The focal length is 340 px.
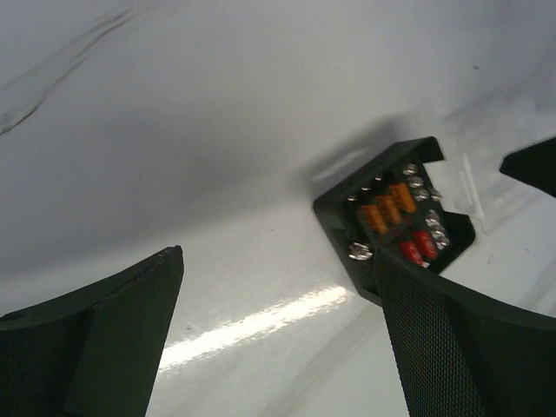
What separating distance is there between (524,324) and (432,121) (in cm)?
22.5

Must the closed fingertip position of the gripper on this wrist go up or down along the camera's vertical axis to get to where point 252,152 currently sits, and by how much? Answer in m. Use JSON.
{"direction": "up", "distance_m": 0.053}

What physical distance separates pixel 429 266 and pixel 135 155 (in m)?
0.194

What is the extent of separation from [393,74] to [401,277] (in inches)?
7.05

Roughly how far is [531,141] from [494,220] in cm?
8.1

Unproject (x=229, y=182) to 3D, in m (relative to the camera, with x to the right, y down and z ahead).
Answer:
(-0.029, -0.017, 0.205)

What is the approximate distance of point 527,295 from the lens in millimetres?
316

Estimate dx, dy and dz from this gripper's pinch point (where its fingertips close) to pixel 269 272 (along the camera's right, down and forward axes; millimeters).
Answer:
(1, 22, 69)

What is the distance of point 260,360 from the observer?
0.725ft

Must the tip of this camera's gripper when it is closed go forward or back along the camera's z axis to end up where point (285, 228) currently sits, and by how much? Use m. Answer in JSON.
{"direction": "forward", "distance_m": 0.071}

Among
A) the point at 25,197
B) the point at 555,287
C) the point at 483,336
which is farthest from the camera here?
the point at 555,287

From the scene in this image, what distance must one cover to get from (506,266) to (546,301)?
7.2 cm

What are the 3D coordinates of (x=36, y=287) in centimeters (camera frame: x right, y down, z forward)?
(-12.4, 4.0, 17.3)

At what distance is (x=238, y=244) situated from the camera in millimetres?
210

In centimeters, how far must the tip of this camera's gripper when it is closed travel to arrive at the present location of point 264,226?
6.6

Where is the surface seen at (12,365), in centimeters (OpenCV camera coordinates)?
(-4.8, 2.8, 6.0)

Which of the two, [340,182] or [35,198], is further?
[340,182]

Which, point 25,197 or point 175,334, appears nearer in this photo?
point 25,197

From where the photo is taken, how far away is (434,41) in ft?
0.832

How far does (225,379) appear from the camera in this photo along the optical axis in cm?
21.3

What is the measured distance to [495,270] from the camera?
297 mm

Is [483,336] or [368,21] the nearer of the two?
[483,336]

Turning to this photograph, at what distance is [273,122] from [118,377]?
0.160m

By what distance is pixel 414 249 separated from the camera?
0.717 feet

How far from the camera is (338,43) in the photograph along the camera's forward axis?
22.5 cm

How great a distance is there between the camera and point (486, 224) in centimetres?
28.8

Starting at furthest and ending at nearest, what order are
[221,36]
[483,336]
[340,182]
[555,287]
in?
[555,287] > [340,182] > [221,36] > [483,336]
